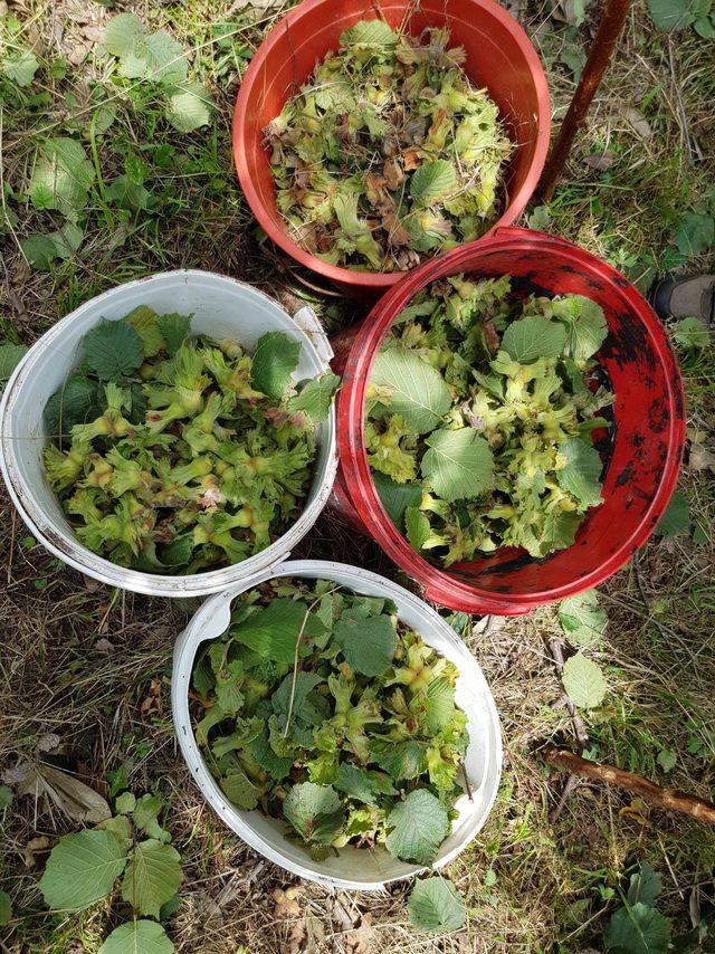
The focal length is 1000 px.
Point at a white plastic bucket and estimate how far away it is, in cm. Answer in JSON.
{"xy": [274, 830], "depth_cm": 81.1}
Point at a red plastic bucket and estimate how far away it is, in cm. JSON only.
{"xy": [628, 440], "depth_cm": 85.8}
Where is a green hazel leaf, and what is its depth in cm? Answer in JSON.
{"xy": [278, 630], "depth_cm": 79.4}
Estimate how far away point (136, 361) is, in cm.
77.0
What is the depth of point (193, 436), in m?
0.76
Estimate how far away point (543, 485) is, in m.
0.83
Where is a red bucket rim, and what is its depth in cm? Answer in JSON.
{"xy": [358, 449], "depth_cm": 76.0}
